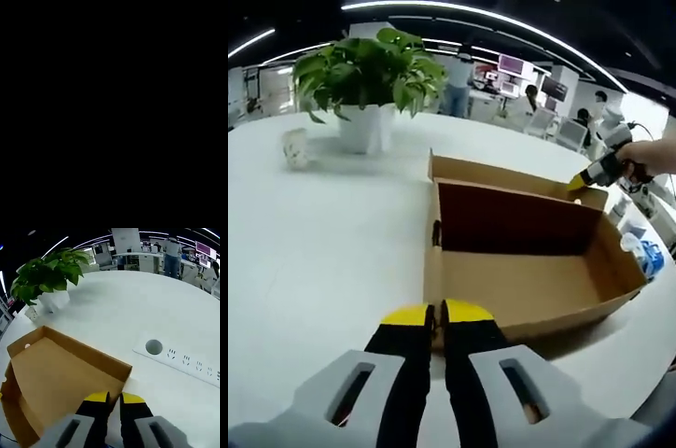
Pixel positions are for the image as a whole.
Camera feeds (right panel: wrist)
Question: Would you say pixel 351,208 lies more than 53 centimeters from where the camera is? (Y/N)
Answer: N

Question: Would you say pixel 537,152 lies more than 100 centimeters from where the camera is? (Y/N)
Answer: N

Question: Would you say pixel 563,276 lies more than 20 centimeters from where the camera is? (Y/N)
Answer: Y

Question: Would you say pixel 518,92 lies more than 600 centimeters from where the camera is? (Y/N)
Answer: N

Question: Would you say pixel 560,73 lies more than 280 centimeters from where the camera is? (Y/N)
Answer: Y

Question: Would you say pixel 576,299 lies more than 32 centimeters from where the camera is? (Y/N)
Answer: N

